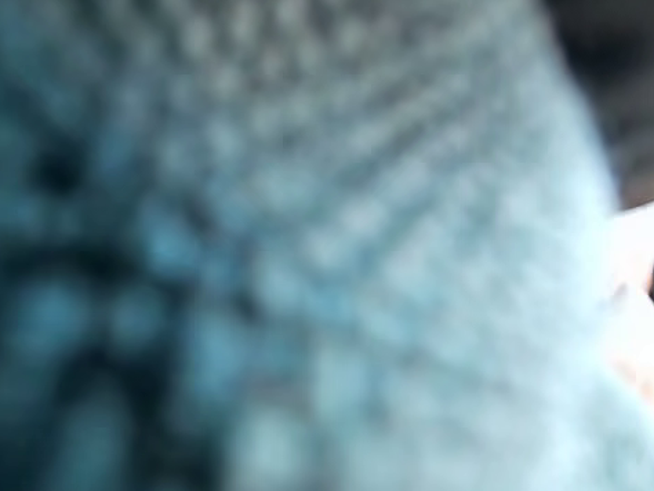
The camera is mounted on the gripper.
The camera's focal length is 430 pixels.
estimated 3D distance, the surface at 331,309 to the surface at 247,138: 5 cm.
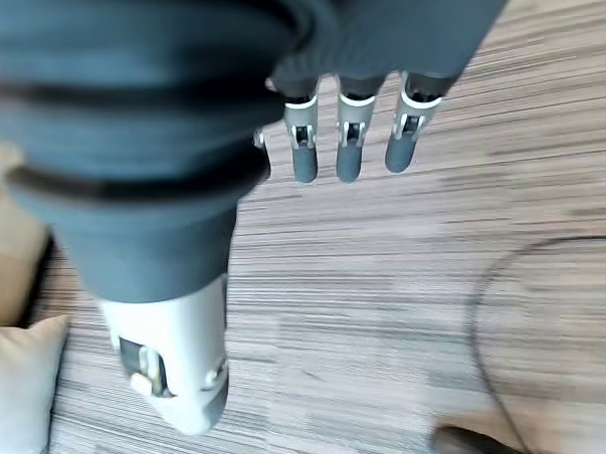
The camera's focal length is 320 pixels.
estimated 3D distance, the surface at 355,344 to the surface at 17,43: 65 cm.
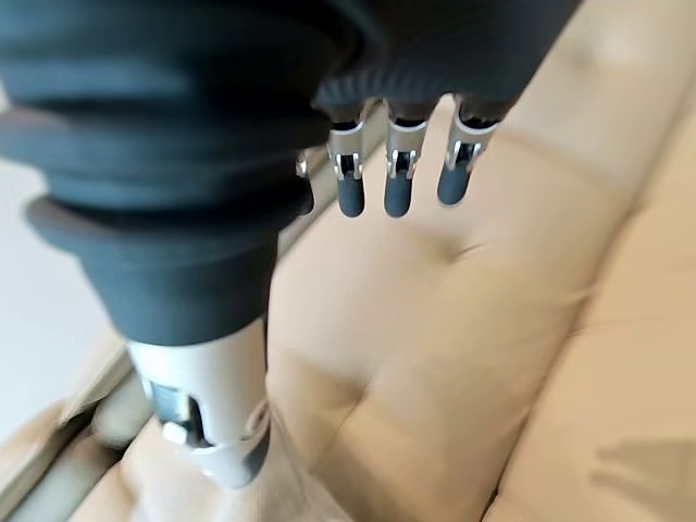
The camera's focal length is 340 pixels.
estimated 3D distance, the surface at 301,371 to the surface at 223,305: 41 cm.
